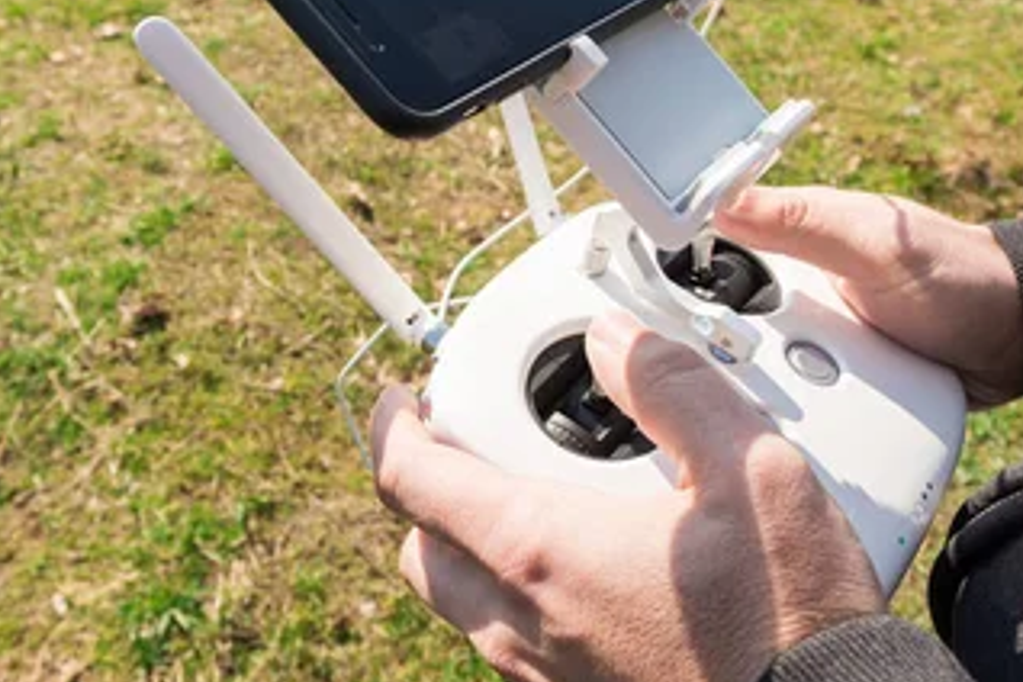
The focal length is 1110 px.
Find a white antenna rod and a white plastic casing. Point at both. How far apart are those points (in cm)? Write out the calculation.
White antenna rod: pixel (284, 181), depth ≈ 37.1 cm
White plastic casing: pixel (825, 423), depth ≈ 38.5 cm
Offset across the image ≈ 20.1 cm
Depth offset = 38.5 - 37.1 = 1.4 cm
Total distance = sqrt(offset across the image^2 + depth offset^2) = sqrt(20.1^2 + 1.4^2) = 20.1 cm
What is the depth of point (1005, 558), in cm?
35.1
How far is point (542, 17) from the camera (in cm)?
35.5
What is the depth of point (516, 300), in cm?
41.0
